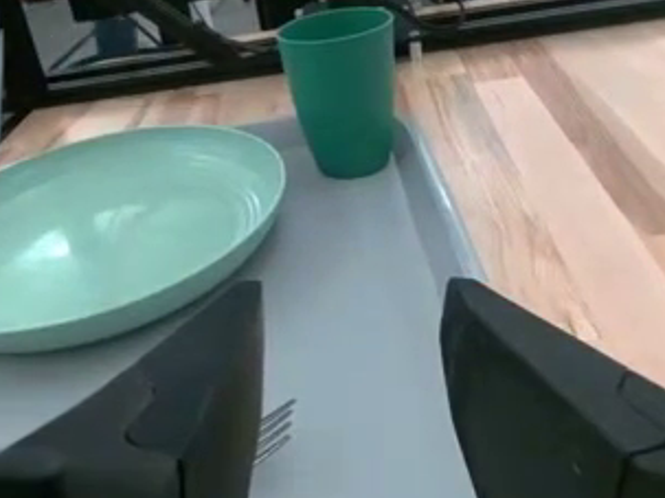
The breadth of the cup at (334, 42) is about 7 centimetres.
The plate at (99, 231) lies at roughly 49 centimetres from the camera.
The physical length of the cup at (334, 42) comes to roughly 12 centimetres.
